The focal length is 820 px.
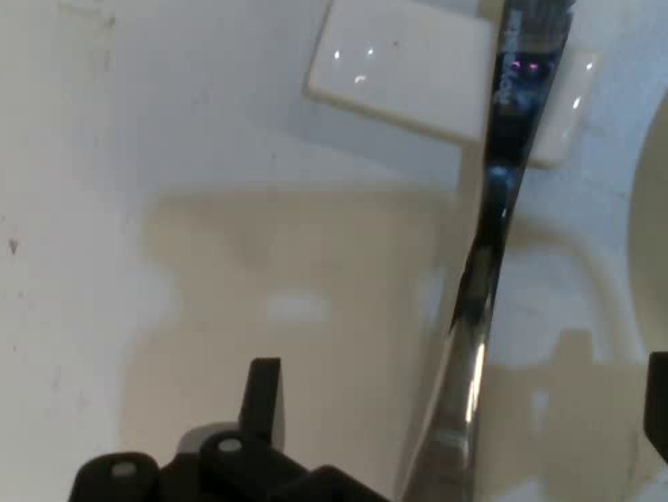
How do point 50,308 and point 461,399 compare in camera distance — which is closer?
point 461,399

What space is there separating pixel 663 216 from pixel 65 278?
18.0cm

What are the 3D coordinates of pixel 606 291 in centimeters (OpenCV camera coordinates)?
(7.7, 1.1, 23.6)

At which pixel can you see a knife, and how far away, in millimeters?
(487, 248), 233 millimeters

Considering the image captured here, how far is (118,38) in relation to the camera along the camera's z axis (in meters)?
0.250

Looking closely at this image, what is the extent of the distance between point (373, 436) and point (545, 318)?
62mm

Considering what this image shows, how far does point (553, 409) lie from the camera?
24.1 cm

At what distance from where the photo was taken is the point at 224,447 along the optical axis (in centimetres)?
12.7

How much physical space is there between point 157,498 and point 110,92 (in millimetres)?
163

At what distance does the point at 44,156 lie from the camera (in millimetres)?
257

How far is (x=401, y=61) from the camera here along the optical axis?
22.5cm

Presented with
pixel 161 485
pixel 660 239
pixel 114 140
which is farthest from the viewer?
pixel 114 140

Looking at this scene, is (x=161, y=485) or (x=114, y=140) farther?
(x=114, y=140)

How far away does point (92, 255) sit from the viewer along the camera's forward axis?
0.846 feet

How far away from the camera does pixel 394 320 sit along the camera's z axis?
0.805ft

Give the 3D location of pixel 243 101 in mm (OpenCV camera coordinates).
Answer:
(-27, -45, 247)

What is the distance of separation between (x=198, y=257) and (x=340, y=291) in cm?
4.6

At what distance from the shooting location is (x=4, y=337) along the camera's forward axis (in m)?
0.265
